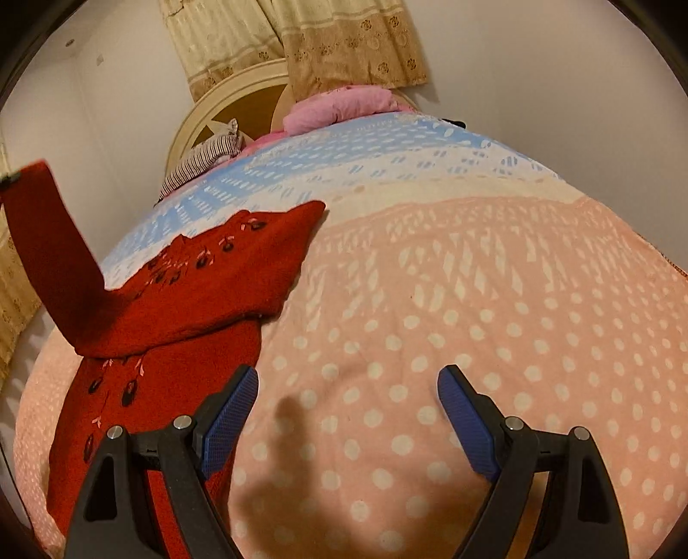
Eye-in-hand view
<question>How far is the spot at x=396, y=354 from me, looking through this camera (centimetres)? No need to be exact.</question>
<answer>14 centimeters.</answer>
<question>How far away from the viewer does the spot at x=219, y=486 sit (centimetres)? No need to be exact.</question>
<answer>10 centimeters.</answer>
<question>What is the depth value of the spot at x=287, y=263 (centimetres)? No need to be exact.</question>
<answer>23 centimeters.</answer>
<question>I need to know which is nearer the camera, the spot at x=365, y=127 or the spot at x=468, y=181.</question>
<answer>The spot at x=468, y=181.</answer>
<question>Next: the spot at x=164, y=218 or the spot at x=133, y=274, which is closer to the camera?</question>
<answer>The spot at x=133, y=274.</answer>
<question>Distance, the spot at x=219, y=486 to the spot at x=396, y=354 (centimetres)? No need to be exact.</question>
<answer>12 centimeters.</answer>
